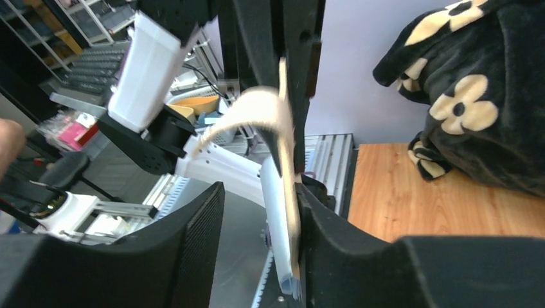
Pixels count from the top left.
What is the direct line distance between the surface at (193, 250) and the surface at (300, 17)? 13.7 centimeters
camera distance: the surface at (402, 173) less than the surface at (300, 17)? no
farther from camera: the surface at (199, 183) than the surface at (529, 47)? yes
